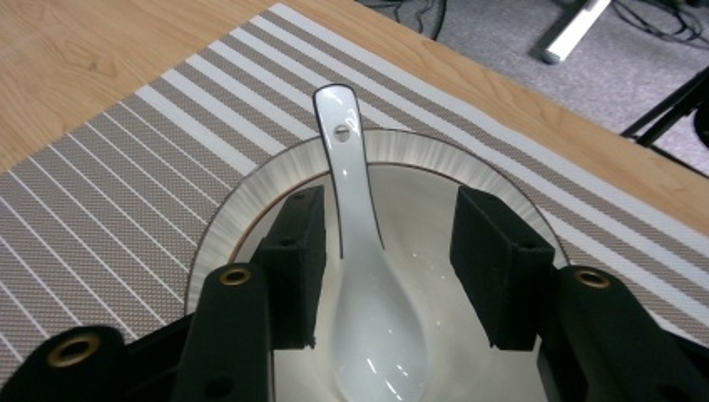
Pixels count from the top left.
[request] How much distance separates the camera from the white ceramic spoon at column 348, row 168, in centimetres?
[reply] 13.9
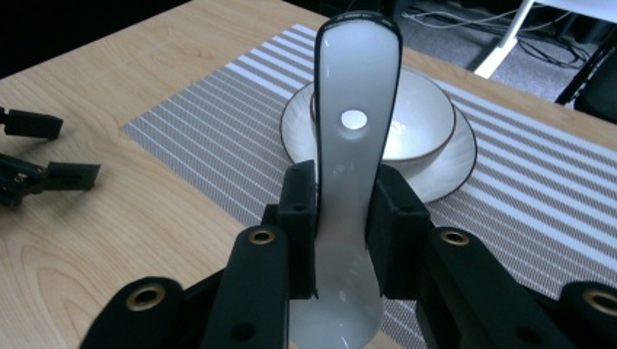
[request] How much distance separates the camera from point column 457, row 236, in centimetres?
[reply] 7.2
